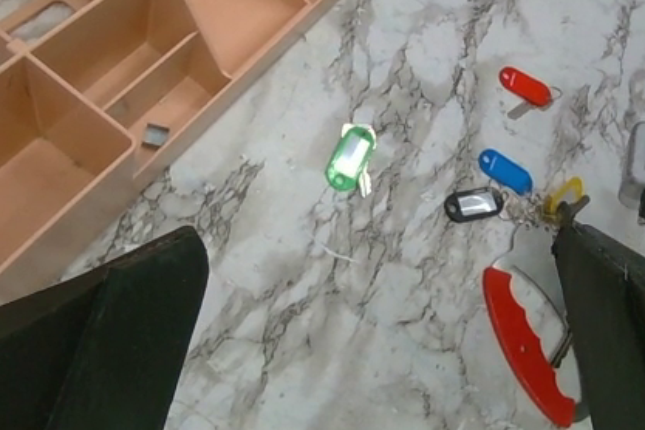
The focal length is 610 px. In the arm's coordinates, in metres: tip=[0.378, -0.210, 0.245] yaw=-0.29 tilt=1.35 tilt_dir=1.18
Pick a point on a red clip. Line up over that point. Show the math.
Red clip: at (534, 92)
Going straight down, the gripper lands at: (228, 362)
Offset right in the image ≈ 0.220 m
Offset up in the image ≈ 0.224 m
Image right, in the arm's axes = (cos(yaw), sin(yaw)) = (cos(-0.29), sin(-0.29)) = (0.958, -0.286)
Image up, in the arm's axes = (-sin(yaw), cos(yaw)) = (0.286, 0.958)
Move = offset right × image right + offset up × image up = 0.220 × (0.958, -0.286) + 0.224 × (0.286, 0.958) = (0.275, 0.152) m
Goal = tip + move = (0.378, -0.210) + (0.275, 0.152) = (0.653, -0.058) m
Length of the move = √(0.275² + 0.152²) = 0.314 m
Already lined up (within 0.02 m)? 0.314 ≥ 0.02, so no
